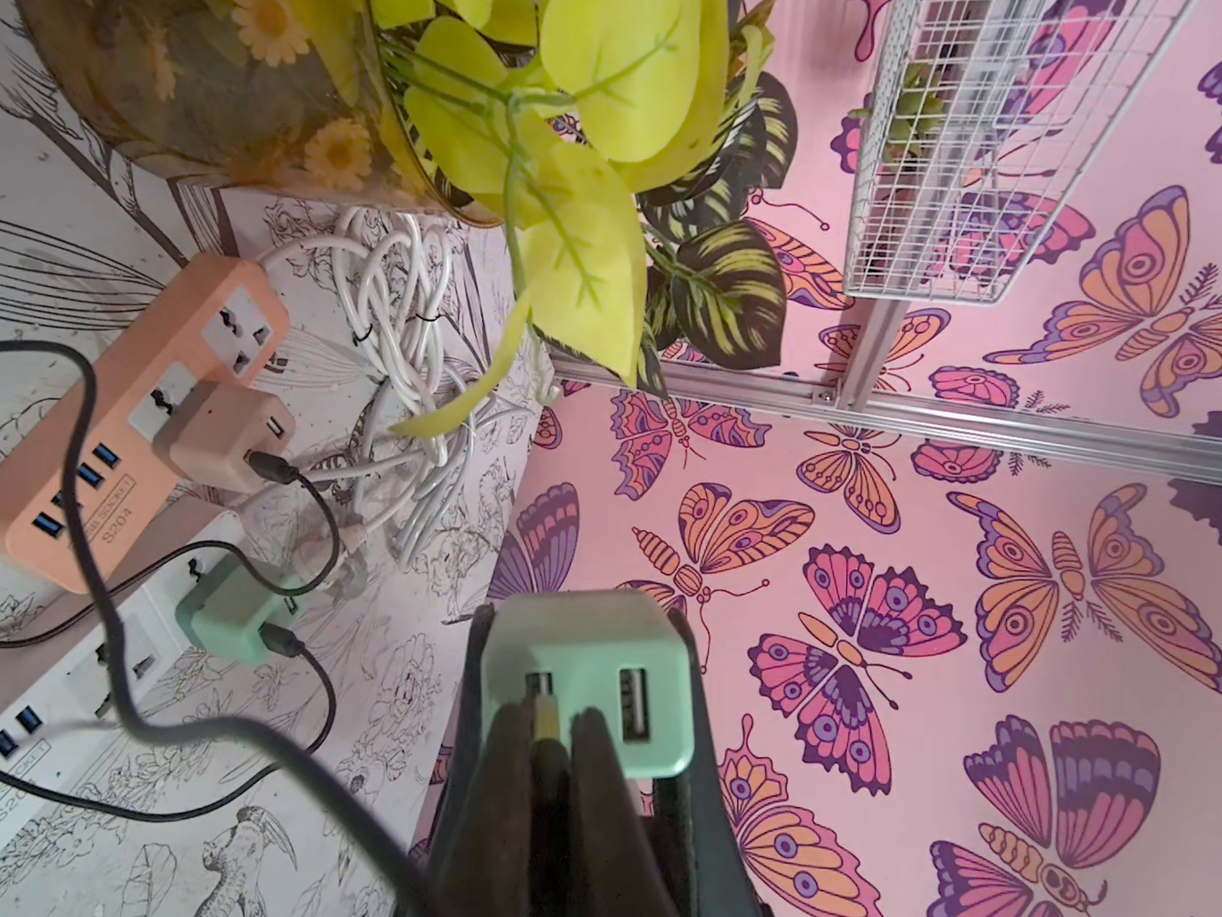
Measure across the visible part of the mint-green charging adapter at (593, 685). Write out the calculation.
Physical size ≈ 4.0 cm
Edge pixels: (482, 690), (691, 681)
Size in the image = sqrt((691 - 482)^2 + (690 - 681)^2) = 209 px
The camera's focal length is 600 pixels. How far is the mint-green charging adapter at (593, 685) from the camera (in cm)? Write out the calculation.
Distance from the camera = focal length * physical size / size in the image = 600 * 4.0 / 209 = 11.5 cm
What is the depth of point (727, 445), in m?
0.816
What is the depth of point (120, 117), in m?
0.247
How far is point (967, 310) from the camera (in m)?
0.617
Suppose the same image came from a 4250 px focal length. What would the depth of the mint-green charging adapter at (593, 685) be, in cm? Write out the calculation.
Distance from the camera = focal length * physical size / size in the image = 4250 * 4.0 / 209 = 81.3 cm
